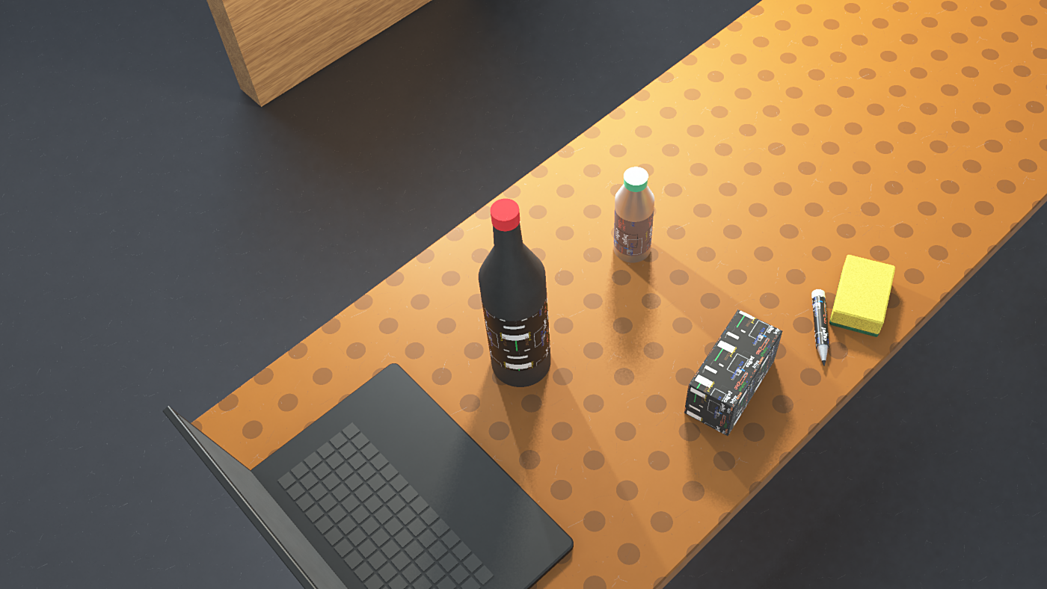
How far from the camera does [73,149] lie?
255.6 centimetres

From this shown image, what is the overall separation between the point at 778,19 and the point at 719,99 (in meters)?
0.208

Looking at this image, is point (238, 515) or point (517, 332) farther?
point (238, 515)

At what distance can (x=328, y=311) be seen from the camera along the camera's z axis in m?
2.225

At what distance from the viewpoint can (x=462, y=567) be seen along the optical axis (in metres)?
1.126

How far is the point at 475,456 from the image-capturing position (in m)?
1.205

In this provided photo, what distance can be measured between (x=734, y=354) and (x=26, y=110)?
2.188 metres

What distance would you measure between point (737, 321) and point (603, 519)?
287mm

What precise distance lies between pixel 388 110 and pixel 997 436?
5.195 feet

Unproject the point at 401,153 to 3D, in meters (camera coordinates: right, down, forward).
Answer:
(-0.298, -0.346, 2.485)

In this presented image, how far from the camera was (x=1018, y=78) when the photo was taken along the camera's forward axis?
1.529 m

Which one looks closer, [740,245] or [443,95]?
[740,245]

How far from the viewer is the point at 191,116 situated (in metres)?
2.600

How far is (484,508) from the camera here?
1.166m

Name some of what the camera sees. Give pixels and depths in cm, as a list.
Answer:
- bottle [514,302]: 111.7 cm
- sponge [862,295]: 128.1 cm

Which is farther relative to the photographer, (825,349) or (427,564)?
(825,349)

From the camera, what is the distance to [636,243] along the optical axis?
1336 millimetres

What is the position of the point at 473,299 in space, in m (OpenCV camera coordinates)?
(-0.066, 0.006, 1.351)
